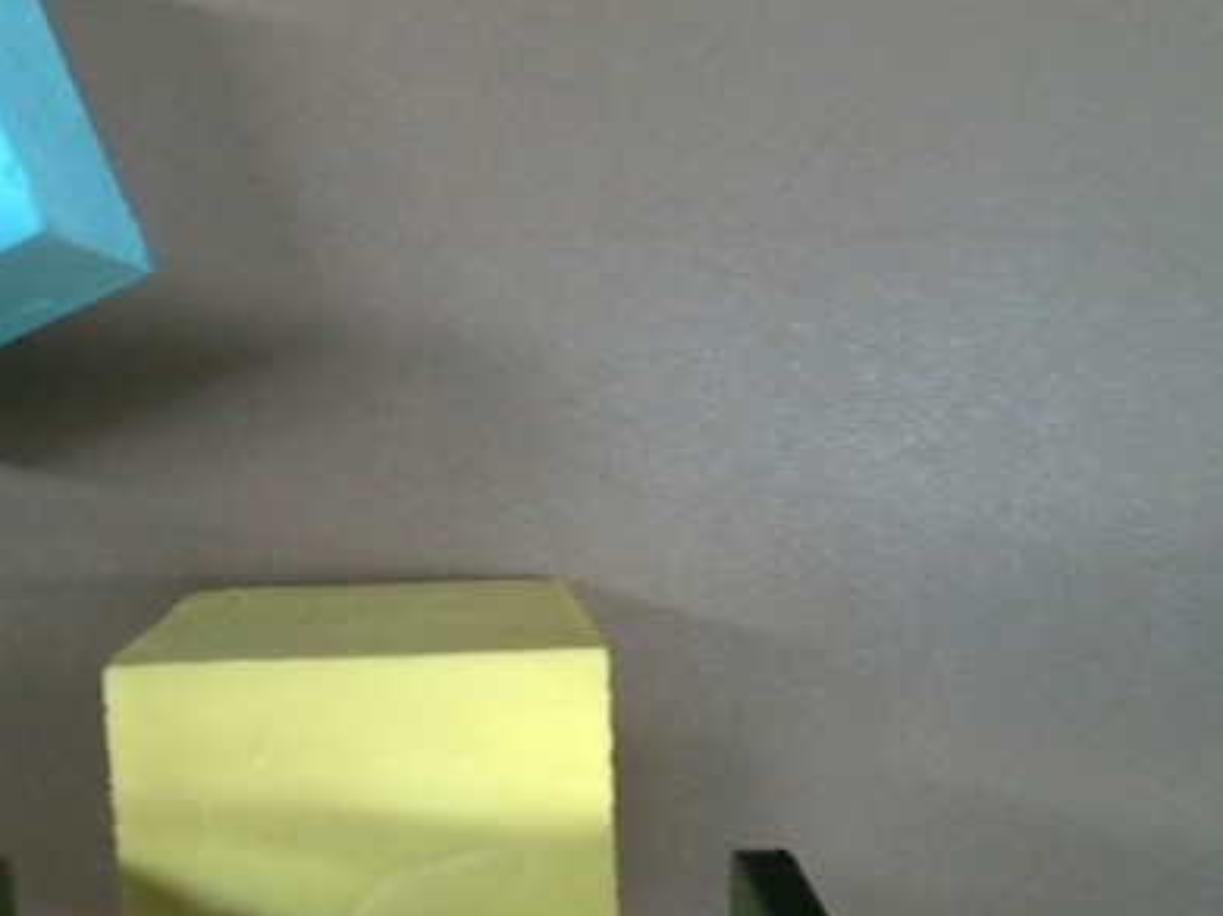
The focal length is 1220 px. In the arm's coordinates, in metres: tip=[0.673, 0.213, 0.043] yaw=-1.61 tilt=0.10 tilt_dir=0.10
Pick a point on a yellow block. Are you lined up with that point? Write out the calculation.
Yellow block: pixel (371, 879)
Where the gripper would land: (375, 870)
Gap right in the image ≈ 0.000 m
Gap up in the image ≈ 0.003 m
Image right, in the arm's axes = (cos(yaw), sin(yaw)) = (cos(-1.61), sin(-1.61)) = (-0.039, -0.999)
Image up, in the arm's axes = (-sin(yaw), cos(yaw)) = (0.999, -0.039)
Move = gap right · image right + gap up · image up = 0.000 · (-0.039, -0.999) + 0.003 · (0.999, -0.039) = (0.003, 0.000) m
Goal = tip + move = (0.673, 0.213) + (0.003, 0.000) = (0.676, 0.213) m
Length of the move = √(0.003² + 0.000²) = 0.003 m
Lined up (within 0.02 m)? 0.003 < 0.02, so yes
